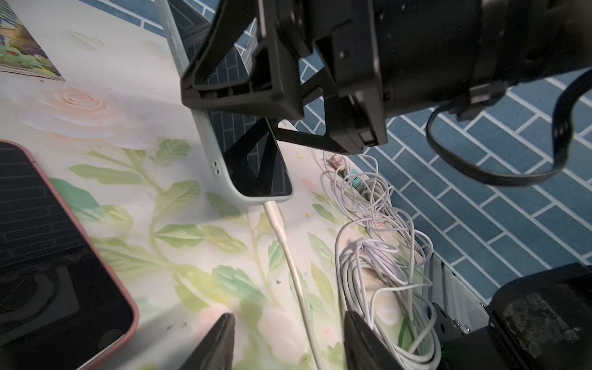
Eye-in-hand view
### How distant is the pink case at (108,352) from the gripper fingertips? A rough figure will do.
9 cm.

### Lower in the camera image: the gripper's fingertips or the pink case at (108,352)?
The pink case at (108,352).

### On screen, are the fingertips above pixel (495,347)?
Yes.

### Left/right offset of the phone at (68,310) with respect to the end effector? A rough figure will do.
Left: 11 cm.

